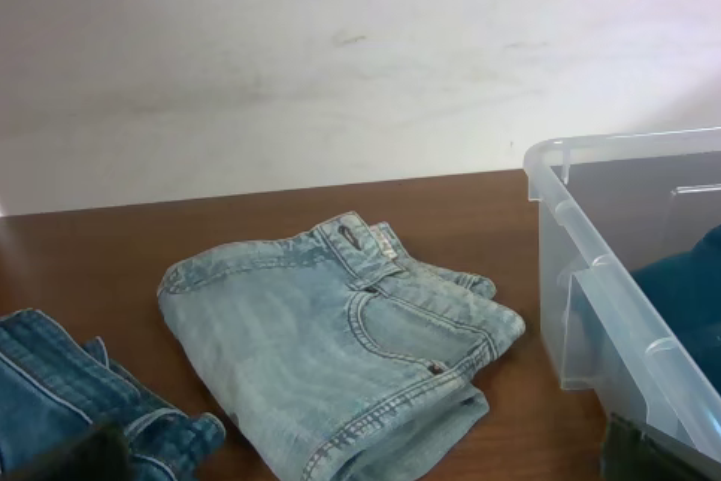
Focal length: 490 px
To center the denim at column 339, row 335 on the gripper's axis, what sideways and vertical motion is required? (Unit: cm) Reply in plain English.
Shift 2.0 centimetres left and 11.5 centimetres down.

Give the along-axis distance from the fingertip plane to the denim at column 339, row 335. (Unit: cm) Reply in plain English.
That'd be 21.0 centimetres.

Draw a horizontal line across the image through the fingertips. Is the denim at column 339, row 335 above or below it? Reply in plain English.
In the image, the denim at column 339, row 335 is above the fingertips.

